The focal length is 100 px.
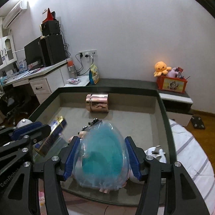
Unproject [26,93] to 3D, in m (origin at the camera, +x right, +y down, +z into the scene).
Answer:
(-1.563, -0.303, 1.497)

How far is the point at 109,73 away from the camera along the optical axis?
1.192 meters

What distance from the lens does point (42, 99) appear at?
0.985m

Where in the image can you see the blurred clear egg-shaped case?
(102,155)

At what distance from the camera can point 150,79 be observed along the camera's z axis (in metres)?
1.105

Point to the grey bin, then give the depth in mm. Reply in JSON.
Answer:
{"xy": [162, 108], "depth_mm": 176}

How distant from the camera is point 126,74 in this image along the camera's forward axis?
114.5cm

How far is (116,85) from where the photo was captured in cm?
106.0

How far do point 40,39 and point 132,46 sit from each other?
3.286 feet

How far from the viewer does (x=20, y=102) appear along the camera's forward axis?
1.218 meters

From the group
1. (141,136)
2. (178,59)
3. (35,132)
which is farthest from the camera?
(178,59)

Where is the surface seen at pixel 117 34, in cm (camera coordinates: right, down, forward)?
(12.1, -78.7, 88.3)

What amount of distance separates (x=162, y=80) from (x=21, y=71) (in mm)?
2273

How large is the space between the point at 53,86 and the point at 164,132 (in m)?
1.049

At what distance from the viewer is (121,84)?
1.073m

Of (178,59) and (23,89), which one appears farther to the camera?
(23,89)

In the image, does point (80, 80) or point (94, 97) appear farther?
point (80, 80)

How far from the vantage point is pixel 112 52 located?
1.029m

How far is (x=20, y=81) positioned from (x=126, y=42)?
1.327 meters
